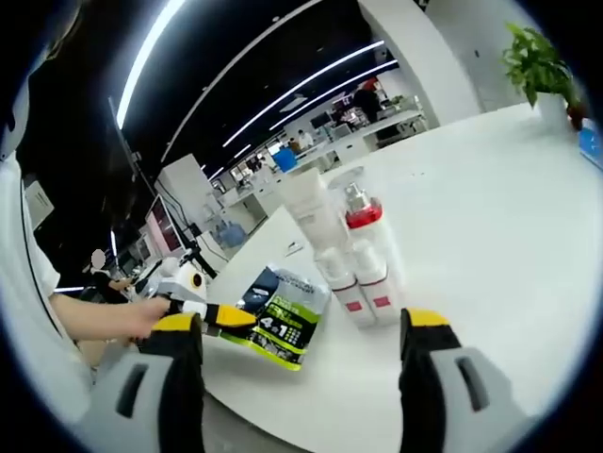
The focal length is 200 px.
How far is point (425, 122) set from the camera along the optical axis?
198.4 centimetres

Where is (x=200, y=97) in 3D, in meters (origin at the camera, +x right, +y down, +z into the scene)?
(-1.612, -2.059, 2.401)

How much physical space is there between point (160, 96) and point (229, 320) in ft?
10.22

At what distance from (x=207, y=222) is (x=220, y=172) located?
2122 millimetres

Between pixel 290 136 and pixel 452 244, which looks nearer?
pixel 452 244

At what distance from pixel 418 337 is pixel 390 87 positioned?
547.9cm

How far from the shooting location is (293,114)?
4959 mm

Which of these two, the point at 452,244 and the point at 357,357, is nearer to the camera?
the point at 357,357

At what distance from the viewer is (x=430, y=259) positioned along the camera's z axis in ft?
0.77

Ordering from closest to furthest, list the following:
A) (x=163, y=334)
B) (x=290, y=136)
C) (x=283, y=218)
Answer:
(x=163, y=334) < (x=283, y=218) < (x=290, y=136)

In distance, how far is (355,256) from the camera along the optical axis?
0.16 meters

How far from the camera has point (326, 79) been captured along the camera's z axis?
4.09 m

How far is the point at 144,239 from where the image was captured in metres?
1.23

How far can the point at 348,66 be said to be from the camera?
3.76m

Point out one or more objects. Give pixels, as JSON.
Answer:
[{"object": "potted plant", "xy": [535, 59]}]

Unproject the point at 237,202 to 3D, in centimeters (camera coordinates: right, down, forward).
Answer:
(-121.3, -44.9, 371.2)

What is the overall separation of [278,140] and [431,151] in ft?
17.08

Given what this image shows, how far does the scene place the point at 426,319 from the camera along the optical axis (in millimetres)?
80
